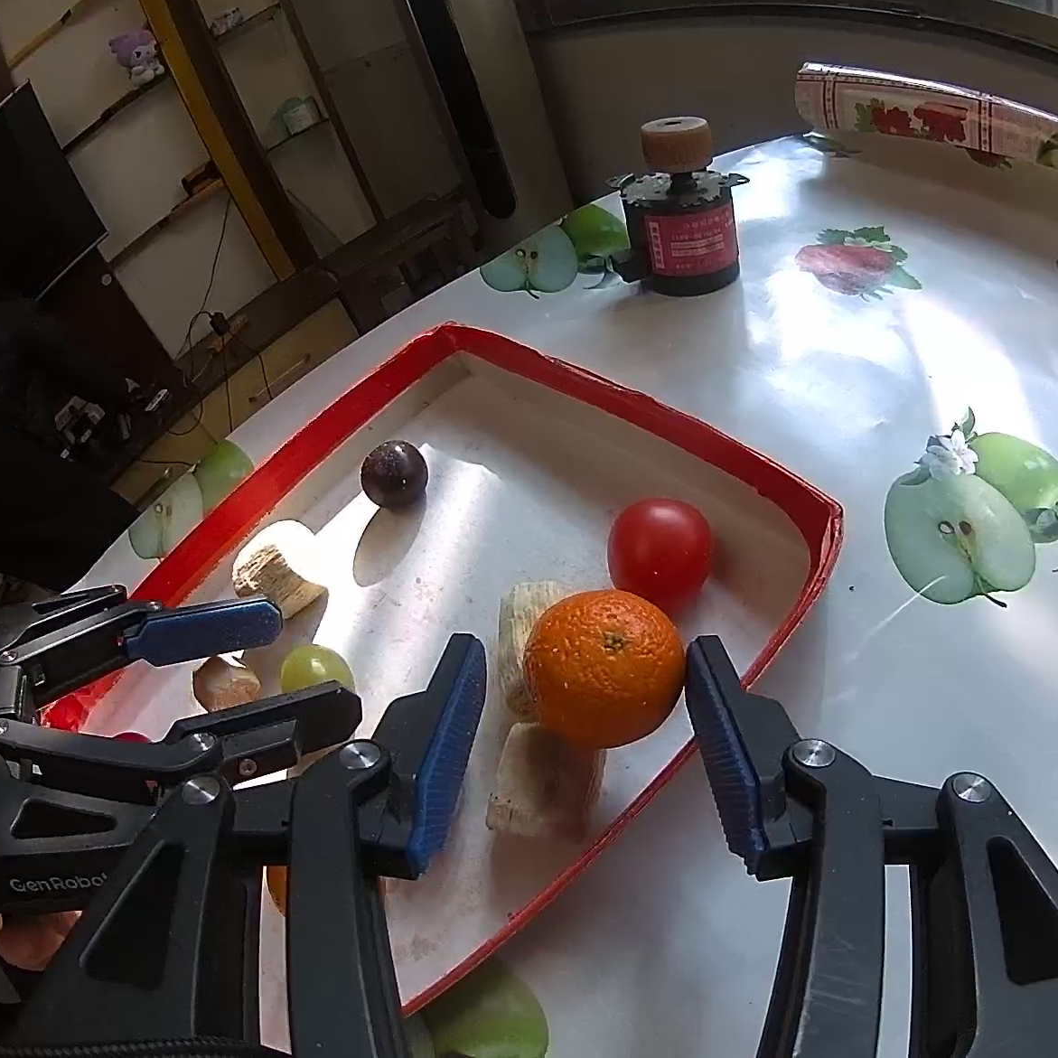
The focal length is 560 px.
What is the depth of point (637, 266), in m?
0.276
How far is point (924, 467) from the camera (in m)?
0.177
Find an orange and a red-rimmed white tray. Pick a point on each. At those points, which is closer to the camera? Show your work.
Orange: at (603, 664), depth ≈ 11.0 cm
Red-rimmed white tray: at (533, 448), depth ≈ 22.4 cm
Depths: 11.0 < 22.4
Closer to the camera: orange
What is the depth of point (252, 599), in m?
0.172
